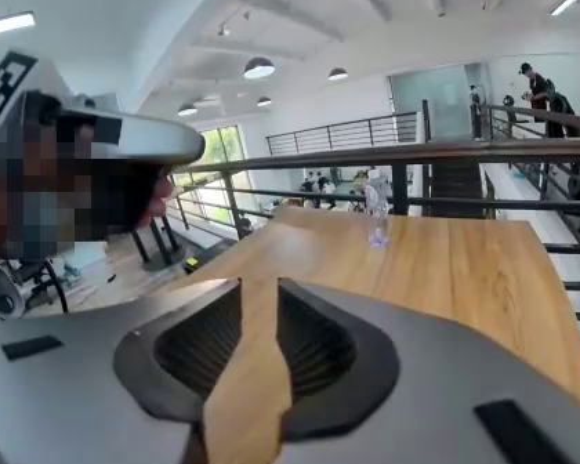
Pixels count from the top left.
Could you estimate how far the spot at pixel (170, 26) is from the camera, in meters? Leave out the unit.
0.989
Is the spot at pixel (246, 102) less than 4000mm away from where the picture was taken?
No
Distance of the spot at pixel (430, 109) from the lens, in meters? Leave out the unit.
4.760
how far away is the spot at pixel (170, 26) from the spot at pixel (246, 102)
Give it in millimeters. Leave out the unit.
5543
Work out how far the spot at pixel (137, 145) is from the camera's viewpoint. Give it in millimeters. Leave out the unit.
102
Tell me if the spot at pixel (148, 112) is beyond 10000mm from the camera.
No
